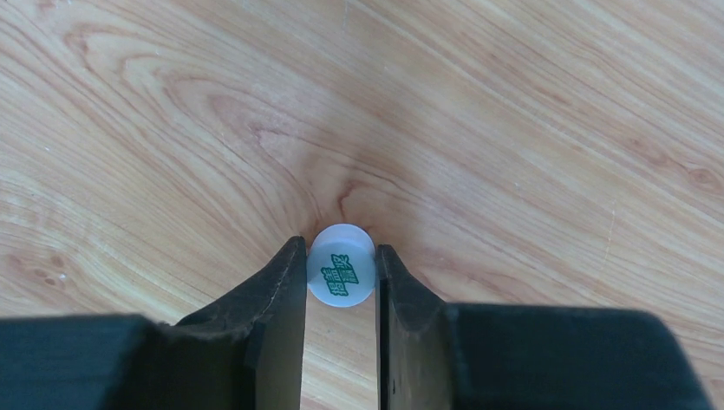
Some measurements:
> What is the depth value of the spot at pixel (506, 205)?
14.5 cm, roughly.
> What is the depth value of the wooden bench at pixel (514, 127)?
13.7 cm, roughly.
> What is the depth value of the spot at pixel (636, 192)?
14.2 cm, roughly.
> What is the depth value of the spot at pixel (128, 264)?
15.8 cm, roughly.
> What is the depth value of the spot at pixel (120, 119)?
14.1 cm, roughly.
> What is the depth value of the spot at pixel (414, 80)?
13.3 cm, roughly.
